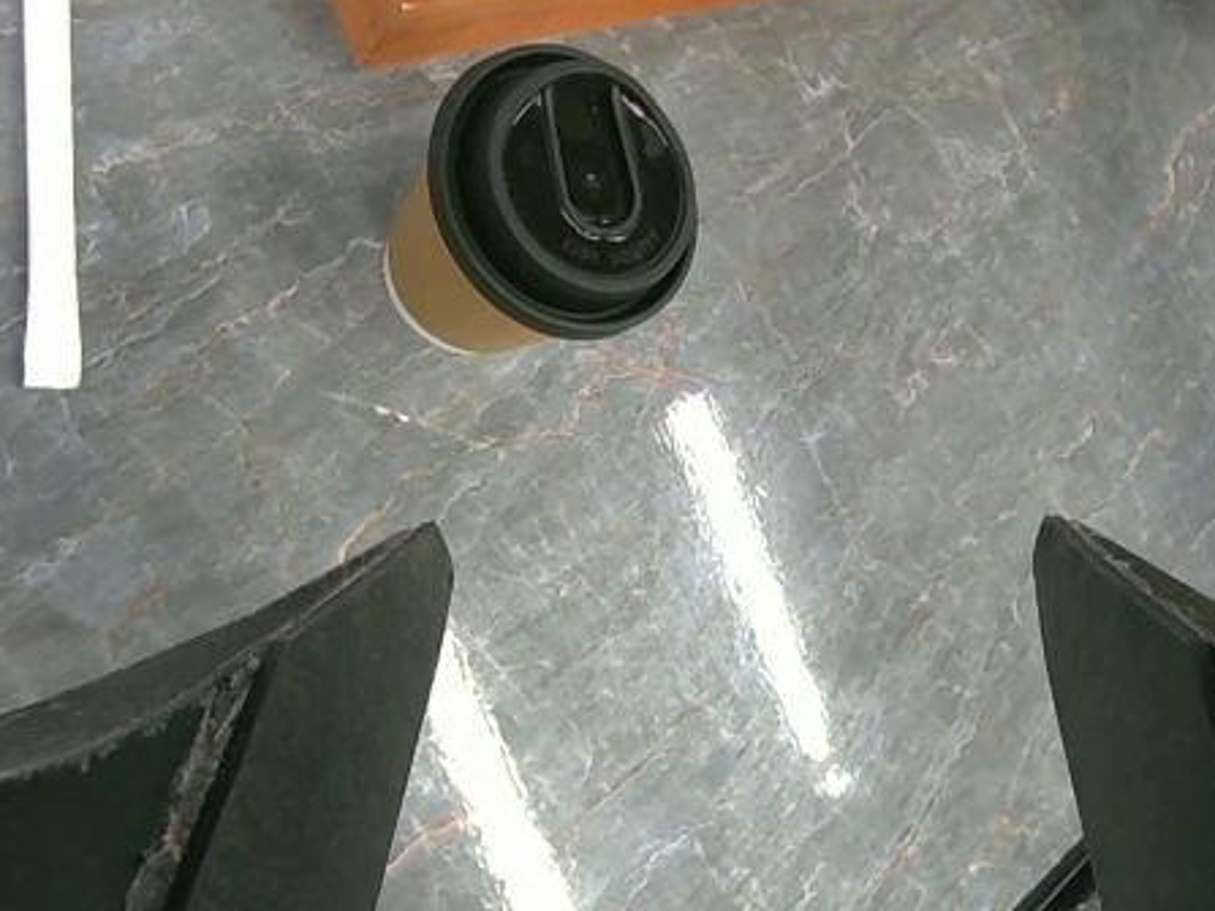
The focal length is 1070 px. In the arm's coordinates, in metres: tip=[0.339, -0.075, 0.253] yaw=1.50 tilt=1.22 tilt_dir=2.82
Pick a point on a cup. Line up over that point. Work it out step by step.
Cup: pixel (558, 208)
Spot straight below the gripper: (326, 636)
Gap right in the picture: about 0.029 m
Gap up in the picture: about 0.116 m
Picture right, in the arm's axes = (cos(yaw), sin(yaw)) = (cos(1.50), sin(1.50)) = (0.071, 0.997)
Picture up, in the arm's axes = (-sin(yaw), cos(yaw)) = (-0.997, 0.071)
Move = gap right * picture right + gap up * picture up = 0.029 * (0.071, 0.997) + 0.116 * (-0.997, 0.071) = (-0.114, 0.037) m
Target = tip + move = (0.339, -0.075) + (-0.114, 0.037) = (0.225, -0.038) m
Length of the move = sqrt((-0.114)^2 + 0.037^2) = 0.120 m
Lined up before the move (within 0.02 m)? 0.120 >= 0.02, so no
